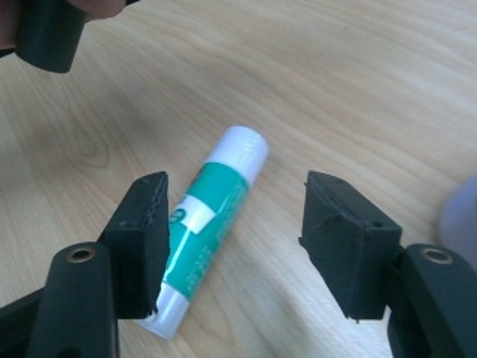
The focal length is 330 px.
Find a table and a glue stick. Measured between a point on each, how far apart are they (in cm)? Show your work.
Table: at (377, 82), depth ≈ 20.5 cm
Glue stick: at (212, 224), depth ≈ 12.9 cm
Offset across the image ≈ 13.2 cm
Depth offset = 20.5 - 12.9 = 7.6 cm
Total distance = sqrt(offset across the image^2 + depth offset^2) = sqrt(13.2^2 + 7.6^2) = 15.2 cm
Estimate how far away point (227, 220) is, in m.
0.134
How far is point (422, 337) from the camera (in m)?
0.060
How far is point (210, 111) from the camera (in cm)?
20.6
